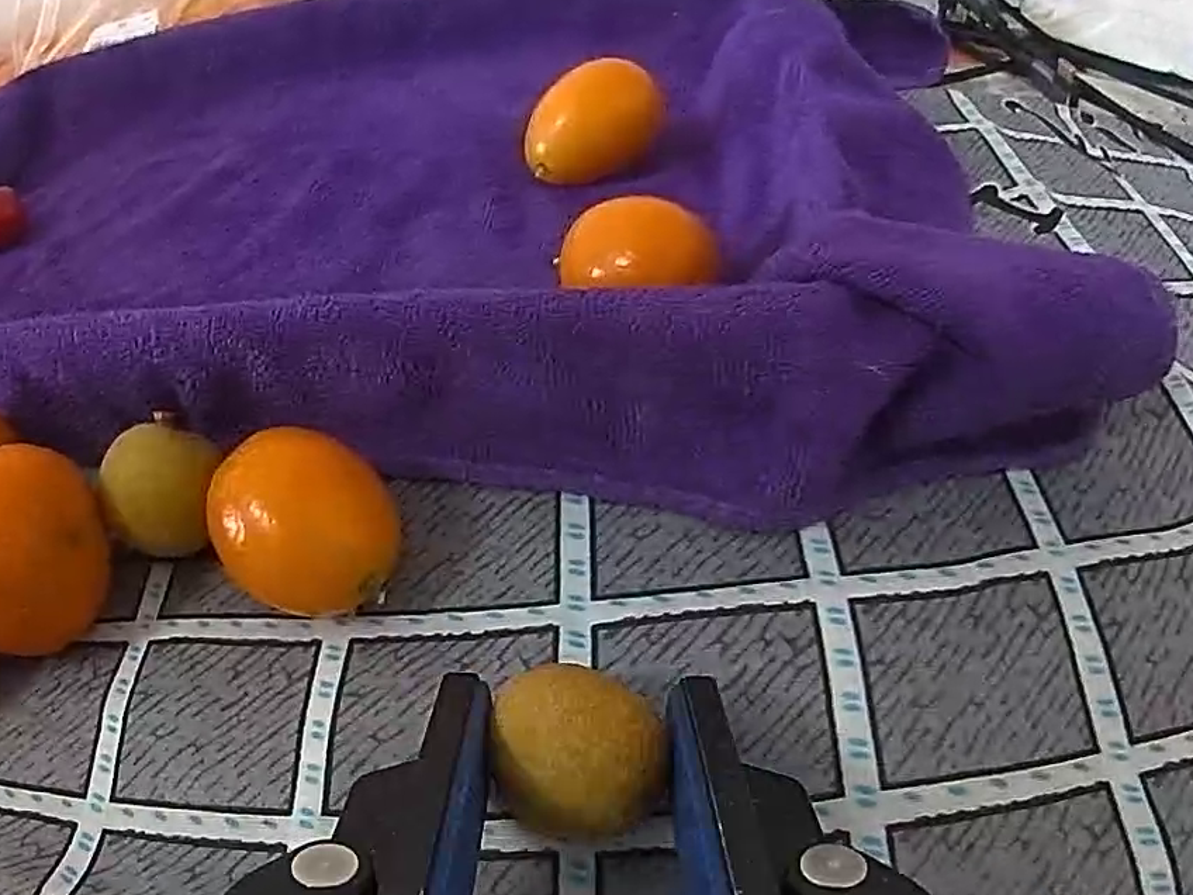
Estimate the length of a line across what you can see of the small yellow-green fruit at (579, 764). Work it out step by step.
Physical size ≈ 2.4 cm
Endpoints: (576, 662), (583, 842)
Apparent size = √((583 − 576)² + (842 − 662)²) = 180 px
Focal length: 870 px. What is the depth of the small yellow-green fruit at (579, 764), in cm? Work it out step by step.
Distance = focal length × physical size ÷ apparent size = 870 × 2.4 ÷ 180 = 11.6 cm
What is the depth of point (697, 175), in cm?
22.5
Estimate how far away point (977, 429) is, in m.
0.141
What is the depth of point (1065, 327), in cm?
12.4
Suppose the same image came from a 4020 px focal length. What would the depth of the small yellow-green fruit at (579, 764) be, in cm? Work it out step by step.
Distance = focal length × physical size ÷ apparent size = 4020 × 2.4 ÷ 180 = 53.6 cm
